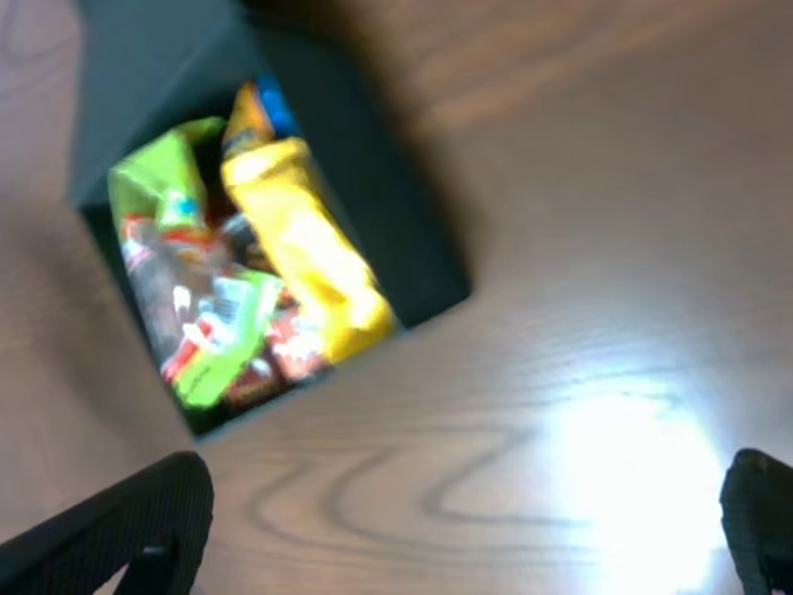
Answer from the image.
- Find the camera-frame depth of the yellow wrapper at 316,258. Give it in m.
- Roughly 0.277 meters from the viewpoint.
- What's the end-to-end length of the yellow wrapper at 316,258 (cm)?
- Roughly 12.1 centimeters.
